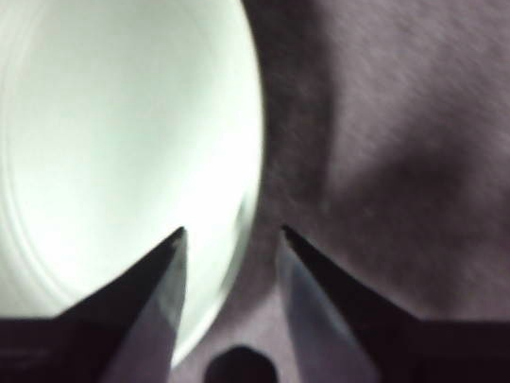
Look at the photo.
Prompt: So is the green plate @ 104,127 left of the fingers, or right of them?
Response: left

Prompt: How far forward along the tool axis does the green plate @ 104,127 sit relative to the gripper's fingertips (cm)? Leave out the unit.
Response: 7.6

